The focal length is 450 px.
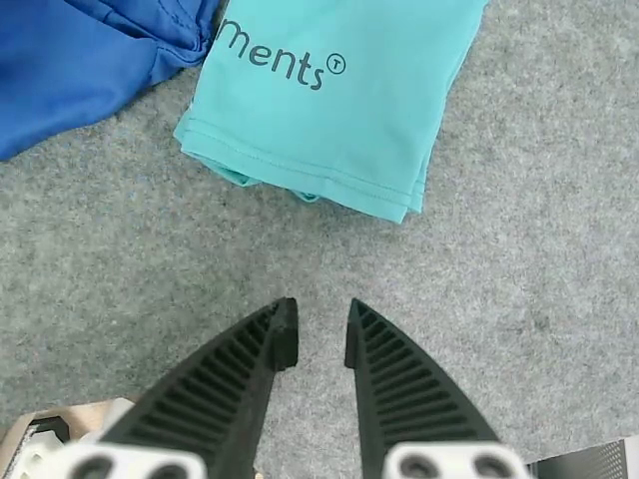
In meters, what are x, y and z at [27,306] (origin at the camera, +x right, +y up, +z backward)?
(-0.156, -0.034, -0.232)

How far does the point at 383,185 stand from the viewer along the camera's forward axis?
0.832ft

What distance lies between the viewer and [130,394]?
9.77 inches

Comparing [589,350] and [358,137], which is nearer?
[358,137]

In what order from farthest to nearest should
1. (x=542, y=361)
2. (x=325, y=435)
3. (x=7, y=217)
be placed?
(x=542, y=361) > (x=325, y=435) > (x=7, y=217)

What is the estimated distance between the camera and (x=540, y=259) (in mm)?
322

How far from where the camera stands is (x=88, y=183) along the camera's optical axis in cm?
23.8

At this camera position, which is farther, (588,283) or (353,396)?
(588,283)

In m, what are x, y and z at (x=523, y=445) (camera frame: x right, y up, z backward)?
(0.139, -0.147, -0.324)

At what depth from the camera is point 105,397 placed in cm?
24.4

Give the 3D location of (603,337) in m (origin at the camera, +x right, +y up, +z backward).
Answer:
(0.207, -0.074, -0.341)

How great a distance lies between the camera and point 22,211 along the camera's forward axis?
0.755ft

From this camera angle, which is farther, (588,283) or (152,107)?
(588,283)

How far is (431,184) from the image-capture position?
0.970 feet

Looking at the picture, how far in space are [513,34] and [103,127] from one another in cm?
26.7

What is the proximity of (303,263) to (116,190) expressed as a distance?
11.1 cm

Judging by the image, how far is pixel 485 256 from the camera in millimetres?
309

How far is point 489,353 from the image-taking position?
31.3cm

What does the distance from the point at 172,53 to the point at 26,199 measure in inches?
4.15

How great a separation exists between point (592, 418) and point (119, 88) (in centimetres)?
38.9

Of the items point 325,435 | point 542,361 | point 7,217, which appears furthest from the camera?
point 542,361

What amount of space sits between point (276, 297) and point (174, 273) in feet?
0.195

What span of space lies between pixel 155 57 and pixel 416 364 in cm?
20.9
